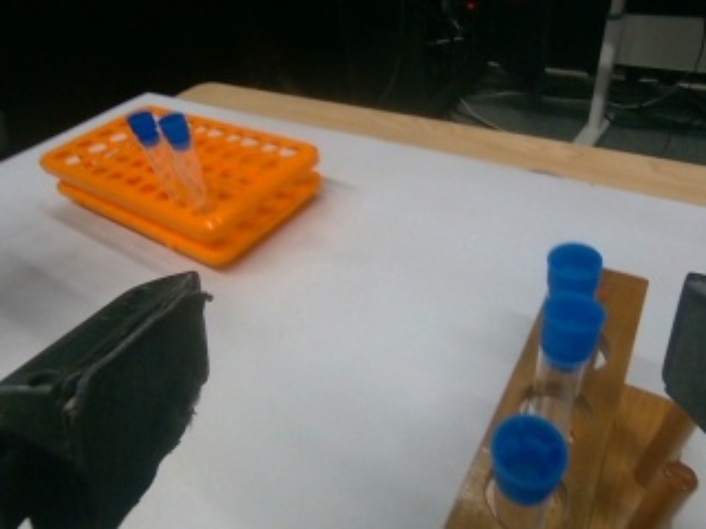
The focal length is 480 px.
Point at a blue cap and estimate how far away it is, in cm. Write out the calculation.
Position in the image: (528, 446)
Endpoints: (493, 459), (565, 459)
Size in the image = 565 - 493 = 72 px
Real size ≈ 1.6 cm
Depth = focal length · real size / size in the image = 480 · 1.6 / 72 = 10.7 cm
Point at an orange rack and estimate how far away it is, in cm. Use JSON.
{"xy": [257, 164], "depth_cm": 37.9}
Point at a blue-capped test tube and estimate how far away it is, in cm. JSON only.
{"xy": [173, 124], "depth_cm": 28.7}
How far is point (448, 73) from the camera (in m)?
1.88
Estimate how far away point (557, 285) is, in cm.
14.6
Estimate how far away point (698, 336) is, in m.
0.08
